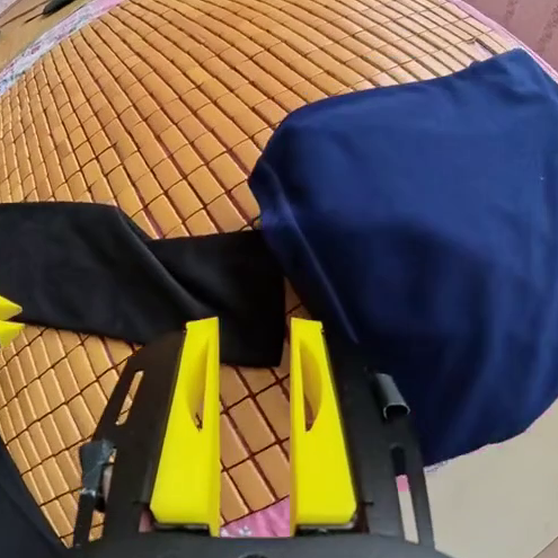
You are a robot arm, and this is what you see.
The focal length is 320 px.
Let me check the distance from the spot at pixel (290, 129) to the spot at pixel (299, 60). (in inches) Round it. about 8 inches
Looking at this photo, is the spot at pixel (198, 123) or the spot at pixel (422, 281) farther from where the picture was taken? the spot at pixel (198, 123)
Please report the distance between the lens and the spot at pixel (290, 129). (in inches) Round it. about 7 inches
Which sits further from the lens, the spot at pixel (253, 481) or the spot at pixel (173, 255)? the spot at pixel (173, 255)
